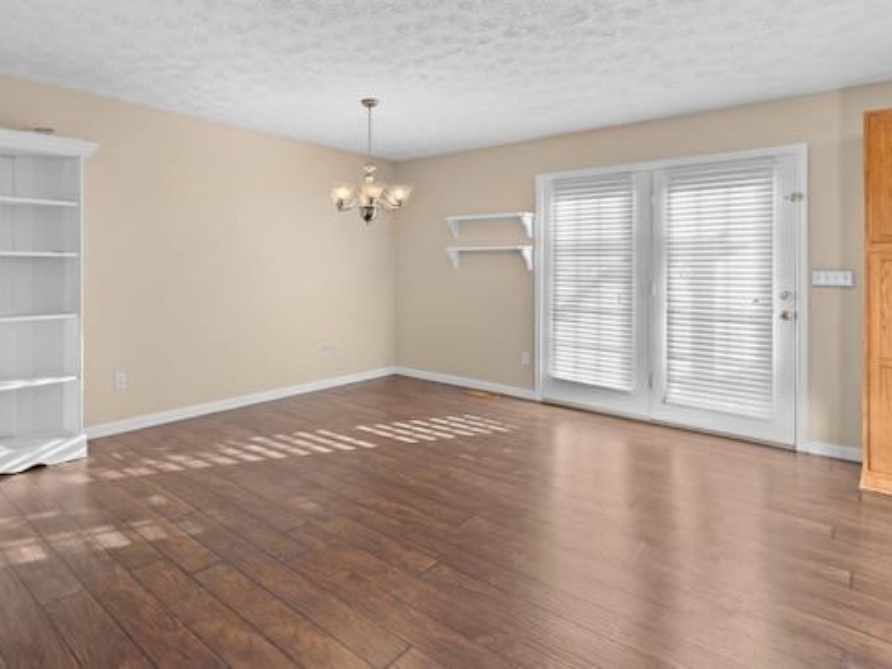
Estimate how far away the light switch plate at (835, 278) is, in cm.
391.2
